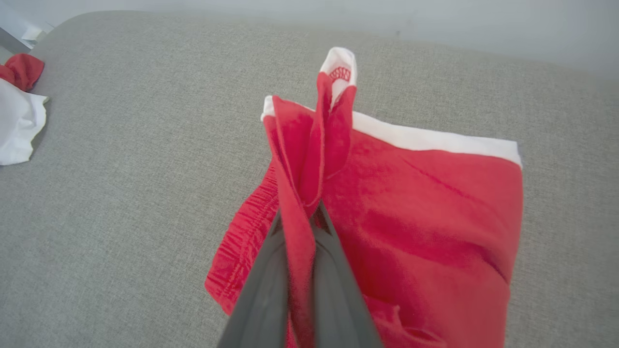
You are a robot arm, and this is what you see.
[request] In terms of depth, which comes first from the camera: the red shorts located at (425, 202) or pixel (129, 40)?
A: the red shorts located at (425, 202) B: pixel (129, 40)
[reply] A
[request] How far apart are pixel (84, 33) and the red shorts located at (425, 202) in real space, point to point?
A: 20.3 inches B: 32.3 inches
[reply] A
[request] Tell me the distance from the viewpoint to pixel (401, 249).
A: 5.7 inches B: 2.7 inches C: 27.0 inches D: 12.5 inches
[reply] A
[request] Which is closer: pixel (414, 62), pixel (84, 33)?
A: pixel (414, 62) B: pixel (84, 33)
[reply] A
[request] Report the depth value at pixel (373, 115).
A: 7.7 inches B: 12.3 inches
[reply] A
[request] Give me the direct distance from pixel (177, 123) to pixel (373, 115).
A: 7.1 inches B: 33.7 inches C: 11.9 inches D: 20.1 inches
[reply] A
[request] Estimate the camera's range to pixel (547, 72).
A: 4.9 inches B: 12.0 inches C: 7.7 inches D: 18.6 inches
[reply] C
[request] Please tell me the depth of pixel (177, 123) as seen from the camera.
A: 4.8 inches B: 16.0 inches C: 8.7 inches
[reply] C
